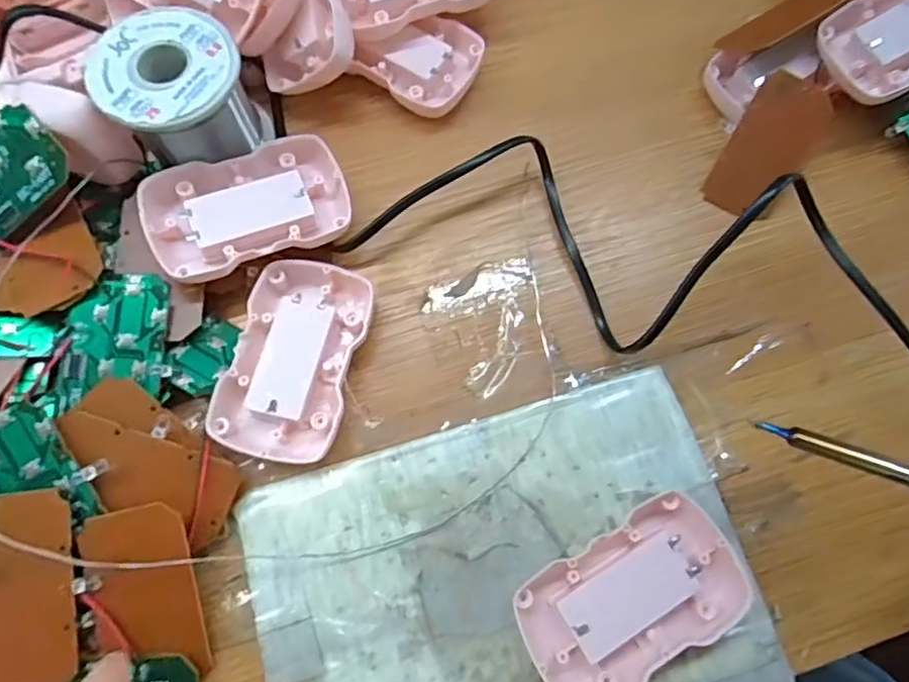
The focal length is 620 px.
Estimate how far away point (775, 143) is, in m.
0.317
